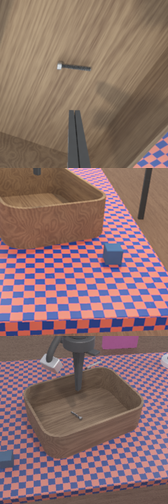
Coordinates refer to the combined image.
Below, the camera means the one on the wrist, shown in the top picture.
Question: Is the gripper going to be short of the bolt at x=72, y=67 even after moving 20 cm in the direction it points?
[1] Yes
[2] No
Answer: [2]

